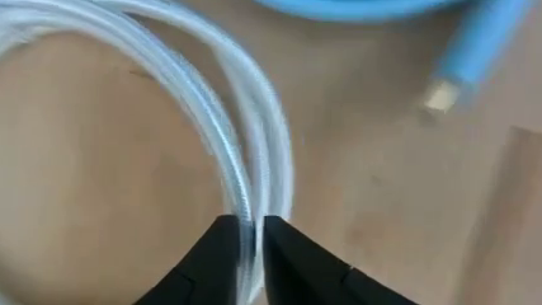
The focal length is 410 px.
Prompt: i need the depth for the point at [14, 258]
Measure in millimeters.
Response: approx. 142 millimeters

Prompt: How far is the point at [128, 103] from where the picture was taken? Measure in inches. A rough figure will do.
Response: approx. 5 inches

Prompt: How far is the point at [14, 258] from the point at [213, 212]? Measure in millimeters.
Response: approx. 78 millimeters

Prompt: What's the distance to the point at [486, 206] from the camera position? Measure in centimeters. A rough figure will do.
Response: approx. 14 centimeters

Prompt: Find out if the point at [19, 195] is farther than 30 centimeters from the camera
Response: no

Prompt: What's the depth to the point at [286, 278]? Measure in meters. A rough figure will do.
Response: approx. 0.09 meters

